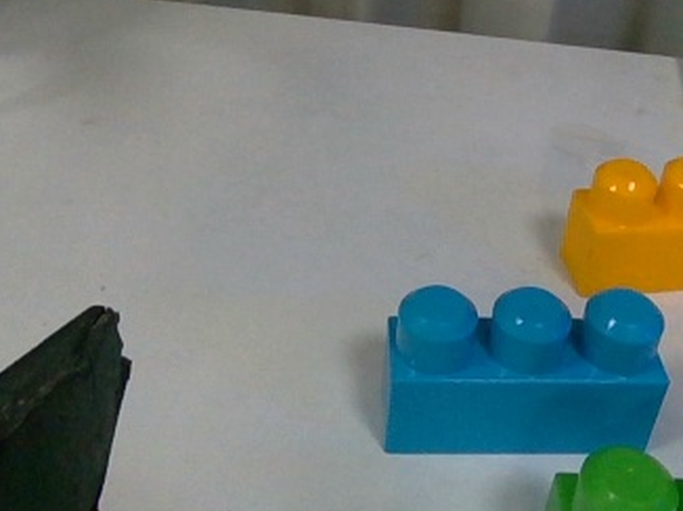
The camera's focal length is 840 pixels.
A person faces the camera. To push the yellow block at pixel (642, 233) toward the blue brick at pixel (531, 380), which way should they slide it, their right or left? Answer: Right
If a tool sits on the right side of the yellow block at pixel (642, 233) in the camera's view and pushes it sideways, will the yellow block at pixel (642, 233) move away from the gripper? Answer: No
